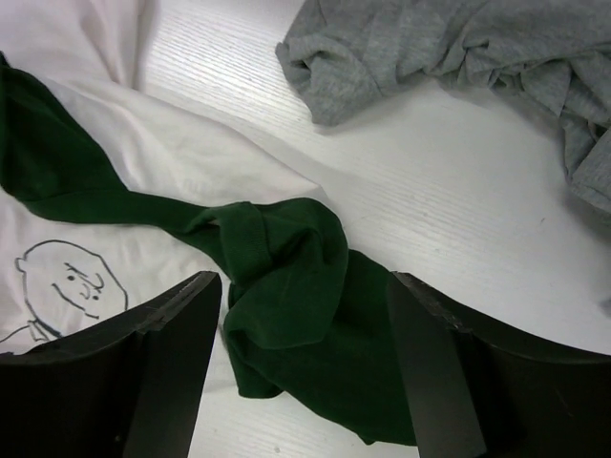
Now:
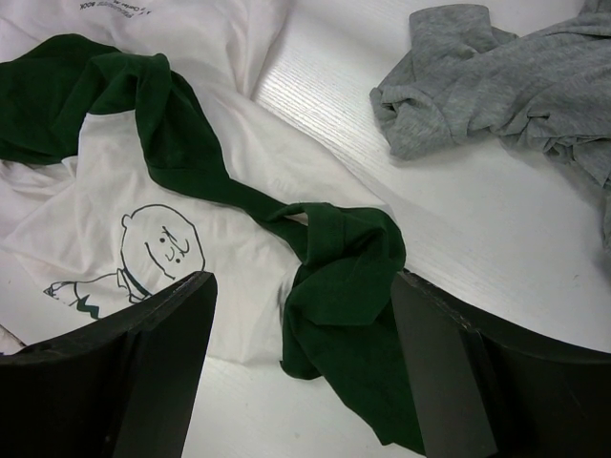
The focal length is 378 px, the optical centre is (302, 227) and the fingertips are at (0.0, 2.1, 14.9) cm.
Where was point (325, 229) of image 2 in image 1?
[243, 241]
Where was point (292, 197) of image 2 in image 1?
[210, 197]
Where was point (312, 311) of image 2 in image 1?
[255, 334]
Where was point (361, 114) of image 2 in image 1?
[271, 79]
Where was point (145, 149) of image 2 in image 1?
[2, 182]
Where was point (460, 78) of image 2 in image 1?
[378, 13]
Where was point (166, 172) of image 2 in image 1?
[43, 203]
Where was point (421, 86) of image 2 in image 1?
[334, 31]
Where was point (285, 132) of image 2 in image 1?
[182, 121]
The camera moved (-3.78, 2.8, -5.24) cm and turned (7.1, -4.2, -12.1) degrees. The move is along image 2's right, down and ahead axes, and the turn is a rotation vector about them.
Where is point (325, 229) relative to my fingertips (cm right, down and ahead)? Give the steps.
Match in image 1: (243, 241)
Lens distortion: small
Corrected for the turn = (243, 241) rotated by (-7.1, 4.2, 12.1) degrees = (264, 278)
Disparity in x = 264 - 325 = -61 px
Pixels from centre = 264 - 302 = -38 px
Depth = (focal length * move right - pixels from centre * move ahead) / disparity = (378 * (-3.78) - (-38) * (-5.24)) / (-61) = (-1428.84 - 199.12) / (-61) = -1627.96 / (-61) = 26.7 cm
Right of the camera = (x - centre x) * depth / focal length = (325 - 302) * 26.7 / 378 = 1.6 cm
Down from the camera = (y - centre y) * depth / focal length = (229 - 227) * 26.7 / 378 = 0.1 cm
Offset = (right, down, depth) - fingertips = (1.6, 0.1, 26.7) - (0.0, 2.1, 14.9) = (1.6, -2.0, 11.8) cm
Between the fingers? no
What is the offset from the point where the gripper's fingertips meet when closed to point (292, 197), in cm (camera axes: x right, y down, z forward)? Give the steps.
Match in image 1: (210, 197)
Lens distortion: small
Corrected for the turn = (210, 197) rotated by (-7.1, 4.2, 12.1) degrees = (242, 228)
Disparity in x = 242 - 292 = -50 px
Pixels from centre = 242 - 302 = -60 px
Depth = (focal length * move right - pixels from centre * move ahead) / disparity = (378 * (-3.78) - (-60) * (-5.24)) / (-50) = (-1428.84 - 314.4) / (-50) = -1743.24 / (-50) = 34.9 cm
Right of the camera = (x - centre x) * depth / focal length = (292 - 302) * 34.9 / 378 = -0.9 cm
Down from the camera = (y - centre y) * depth / focal length = (197 - 227) * 34.9 / 378 = -2.8 cm
Offset = (right, down, depth) - fingertips = (-0.9, -2.8, 34.9) - (0.0, 2.1, 14.9) = (-0.9, -4.9, 20.0) cm
Between the fingers? no
